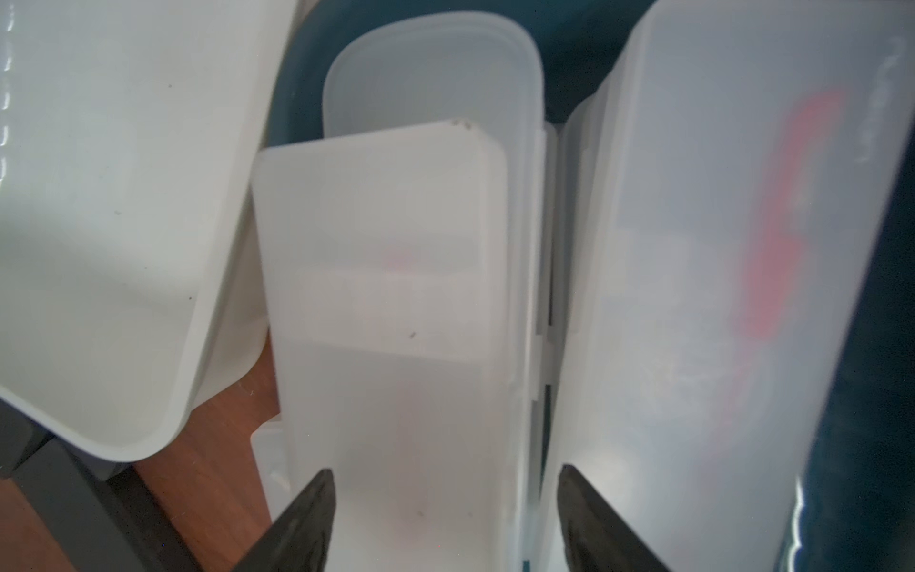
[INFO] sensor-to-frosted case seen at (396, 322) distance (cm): 9
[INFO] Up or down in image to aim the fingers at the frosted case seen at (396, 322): up
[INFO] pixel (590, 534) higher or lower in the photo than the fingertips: lower
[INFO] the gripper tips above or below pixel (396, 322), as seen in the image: below
